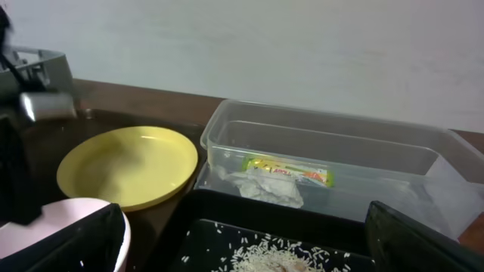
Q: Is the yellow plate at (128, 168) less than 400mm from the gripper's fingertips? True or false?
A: true
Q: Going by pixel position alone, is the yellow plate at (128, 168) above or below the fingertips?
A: In the photo, the yellow plate at (128, 168) is above the fingertips.
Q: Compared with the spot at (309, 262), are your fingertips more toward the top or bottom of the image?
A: The fingertips are closer to the top edge than the spot at (309, 262).
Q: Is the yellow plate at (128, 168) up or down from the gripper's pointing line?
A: Shift down.
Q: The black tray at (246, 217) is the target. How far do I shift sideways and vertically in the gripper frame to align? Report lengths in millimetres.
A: Move 7mm to the right and 134mm down.
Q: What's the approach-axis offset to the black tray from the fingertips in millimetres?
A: Looks like 147mm.
